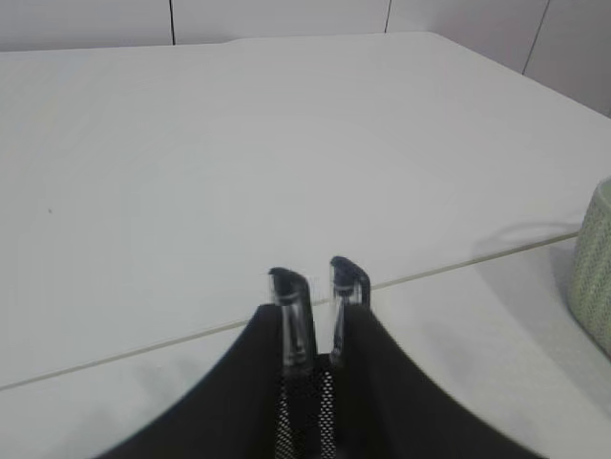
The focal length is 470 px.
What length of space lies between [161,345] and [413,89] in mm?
531

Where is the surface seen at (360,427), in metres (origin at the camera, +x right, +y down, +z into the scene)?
(0.011, 0.043, 0.096)

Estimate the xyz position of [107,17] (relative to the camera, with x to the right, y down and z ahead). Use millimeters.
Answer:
(-294, -291, 704)

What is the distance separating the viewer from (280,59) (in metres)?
0.741

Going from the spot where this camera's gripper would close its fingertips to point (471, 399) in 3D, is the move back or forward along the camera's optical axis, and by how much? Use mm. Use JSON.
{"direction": "forward", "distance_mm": 154}

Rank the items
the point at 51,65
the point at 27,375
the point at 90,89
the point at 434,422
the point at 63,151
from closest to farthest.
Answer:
the point at 434,422
the point at 27,375
the point at 63,151
the point at 90,89
the point at 51,65

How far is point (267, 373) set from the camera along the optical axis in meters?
0.087

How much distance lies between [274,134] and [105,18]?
0.373 m

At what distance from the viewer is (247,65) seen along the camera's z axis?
70.4 cm

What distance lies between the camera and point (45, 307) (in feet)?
0.997

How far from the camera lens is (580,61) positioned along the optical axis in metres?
1.207

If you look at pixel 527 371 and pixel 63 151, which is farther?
pixel 63 151

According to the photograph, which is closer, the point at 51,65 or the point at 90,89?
the point at 90,89

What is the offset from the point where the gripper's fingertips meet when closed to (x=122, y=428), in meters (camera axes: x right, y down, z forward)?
(-0.096, 0.079, 0.123)

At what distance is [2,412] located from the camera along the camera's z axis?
24.5cm

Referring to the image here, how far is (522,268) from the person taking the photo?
37.3 centimetres

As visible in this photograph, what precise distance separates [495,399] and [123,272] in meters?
0.256

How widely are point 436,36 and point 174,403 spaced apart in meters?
0.868

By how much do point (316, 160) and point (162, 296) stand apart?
0.231 m

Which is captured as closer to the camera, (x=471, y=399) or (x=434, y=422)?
(x=434, y=422)

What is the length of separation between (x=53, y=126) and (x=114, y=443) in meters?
0.374

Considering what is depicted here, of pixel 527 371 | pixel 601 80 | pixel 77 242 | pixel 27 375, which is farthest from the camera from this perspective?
pixel 601 80

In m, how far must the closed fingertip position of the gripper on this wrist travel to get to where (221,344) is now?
0.186

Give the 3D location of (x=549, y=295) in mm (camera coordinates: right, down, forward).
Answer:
(181, 60, 352)

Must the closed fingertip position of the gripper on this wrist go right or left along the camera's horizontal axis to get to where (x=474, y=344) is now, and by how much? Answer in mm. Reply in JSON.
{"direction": "right", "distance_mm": 108}

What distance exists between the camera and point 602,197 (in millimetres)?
290

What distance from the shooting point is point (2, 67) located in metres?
0.620
